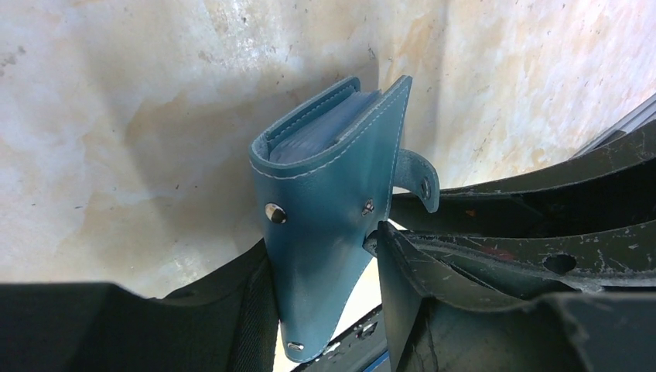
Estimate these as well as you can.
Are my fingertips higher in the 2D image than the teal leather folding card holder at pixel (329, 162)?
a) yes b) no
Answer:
b
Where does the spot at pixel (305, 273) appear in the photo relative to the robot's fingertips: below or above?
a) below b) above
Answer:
a
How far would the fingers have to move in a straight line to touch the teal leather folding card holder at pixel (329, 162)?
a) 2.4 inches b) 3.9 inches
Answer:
a
